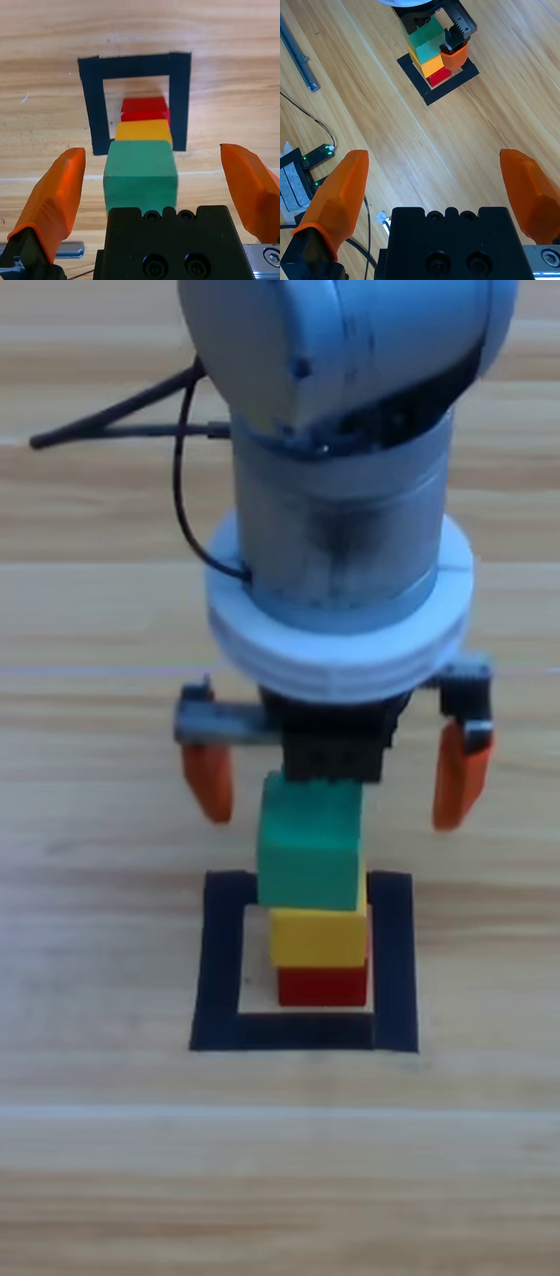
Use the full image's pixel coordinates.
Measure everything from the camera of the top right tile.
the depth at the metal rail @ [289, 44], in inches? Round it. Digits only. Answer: 17
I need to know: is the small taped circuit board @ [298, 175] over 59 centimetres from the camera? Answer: No
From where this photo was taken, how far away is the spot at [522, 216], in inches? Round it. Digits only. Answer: 4
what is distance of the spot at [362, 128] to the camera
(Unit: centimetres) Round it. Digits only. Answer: 39
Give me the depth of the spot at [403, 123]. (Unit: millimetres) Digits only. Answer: 383
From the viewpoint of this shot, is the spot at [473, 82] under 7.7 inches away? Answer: No
